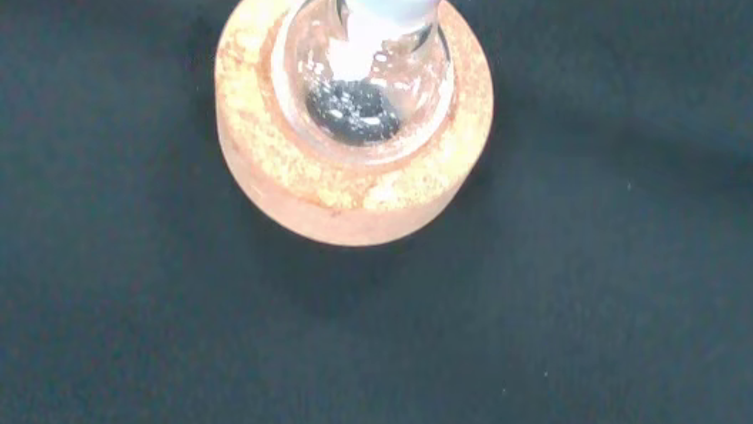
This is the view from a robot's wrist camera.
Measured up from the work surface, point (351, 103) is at 1.4 inches.
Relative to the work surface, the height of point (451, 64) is 1.4 inches.
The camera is 9.9 inches above the work surface.
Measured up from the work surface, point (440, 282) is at 0.0 inches.
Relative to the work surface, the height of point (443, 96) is 1.3 inches.
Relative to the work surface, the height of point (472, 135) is 1.1 inches.
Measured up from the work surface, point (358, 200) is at 1.1 inches.
